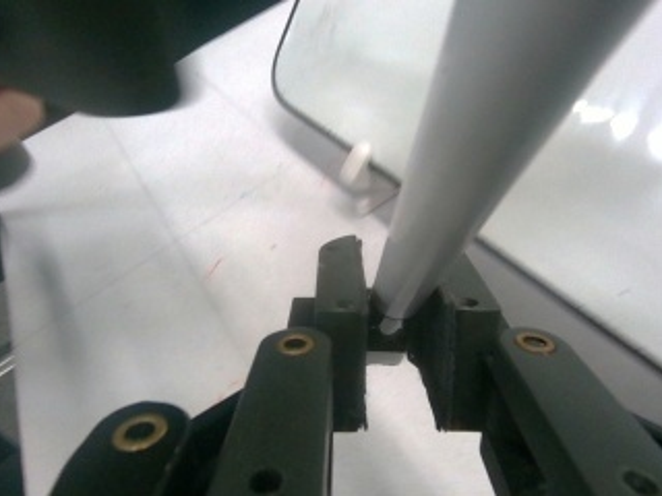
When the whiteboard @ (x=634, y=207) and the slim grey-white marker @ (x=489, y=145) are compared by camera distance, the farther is the whiteboard.
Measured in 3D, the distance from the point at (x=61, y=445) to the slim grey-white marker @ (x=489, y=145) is 24.1 cm.
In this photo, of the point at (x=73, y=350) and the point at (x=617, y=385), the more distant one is the point at (x=73, y=350).
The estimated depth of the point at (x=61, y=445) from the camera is 21.1 cm.
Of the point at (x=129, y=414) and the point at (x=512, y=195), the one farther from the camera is the point at (x=512, y=195).
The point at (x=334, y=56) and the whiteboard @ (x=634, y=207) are 17.8 cm apart.
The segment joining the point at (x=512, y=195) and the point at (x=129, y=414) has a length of 15.0 cm.
